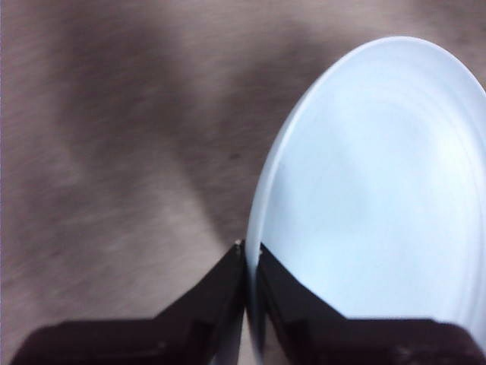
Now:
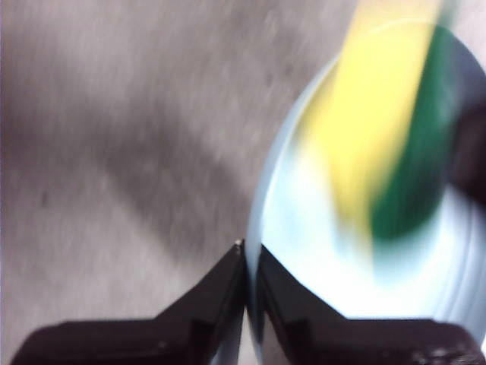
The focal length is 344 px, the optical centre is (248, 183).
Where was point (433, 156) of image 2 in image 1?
out of view
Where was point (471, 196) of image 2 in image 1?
out of view
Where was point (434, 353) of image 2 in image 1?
on the gripper
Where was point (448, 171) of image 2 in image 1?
out of view
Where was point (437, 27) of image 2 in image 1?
out of view
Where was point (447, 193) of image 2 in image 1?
out of view
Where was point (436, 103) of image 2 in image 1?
out of view
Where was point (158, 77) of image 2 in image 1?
[348, 35]
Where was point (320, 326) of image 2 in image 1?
on the gripper
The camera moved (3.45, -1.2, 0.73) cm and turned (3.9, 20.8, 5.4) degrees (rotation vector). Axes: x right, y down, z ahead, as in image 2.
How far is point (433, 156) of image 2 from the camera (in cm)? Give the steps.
In image 1: out of view, so can't triangulate
Depth by eye ≈ 17.9 cm
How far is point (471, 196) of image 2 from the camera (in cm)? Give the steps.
In image 1: out of view, so can't triangulate
Depth by eye ≈ 19.1 cm
